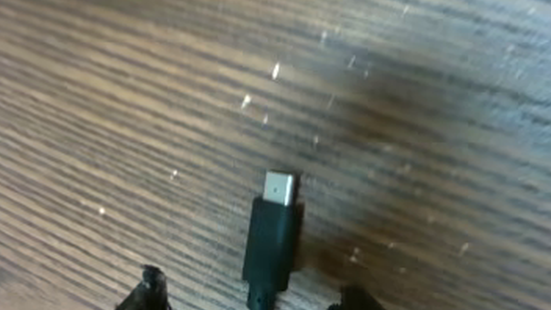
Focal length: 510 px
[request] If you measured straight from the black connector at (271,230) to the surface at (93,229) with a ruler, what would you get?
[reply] It's about 5.4 centimetres.
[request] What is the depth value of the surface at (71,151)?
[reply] It's 14.3 centimetres away.
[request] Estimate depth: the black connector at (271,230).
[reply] It's roughly 12.3 centimetres from the lens.
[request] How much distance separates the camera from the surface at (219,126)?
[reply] The camera is 13.1 centimetres from the surface at (219,126).
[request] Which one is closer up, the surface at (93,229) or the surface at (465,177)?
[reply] The surface at (465,177) is nearer the lens.
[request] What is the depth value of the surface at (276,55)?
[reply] I'd estimate 12.7 centimetres.
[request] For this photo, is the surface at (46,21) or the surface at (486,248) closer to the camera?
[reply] The surface at (486,248), it seems.
